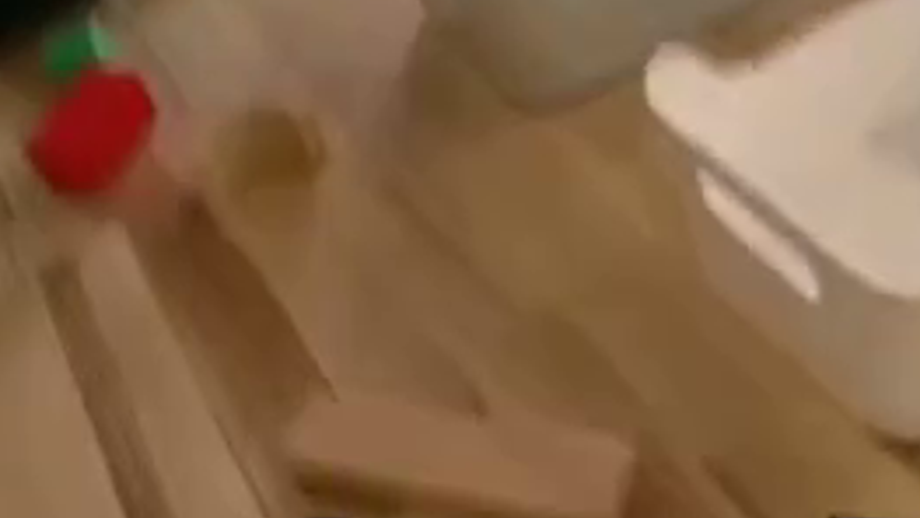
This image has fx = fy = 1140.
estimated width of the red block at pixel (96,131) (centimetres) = 4.4
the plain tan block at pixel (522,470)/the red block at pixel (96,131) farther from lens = red block
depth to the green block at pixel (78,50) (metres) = 0.591
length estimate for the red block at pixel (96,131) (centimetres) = 6.4
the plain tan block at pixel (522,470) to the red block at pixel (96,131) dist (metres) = 0.291
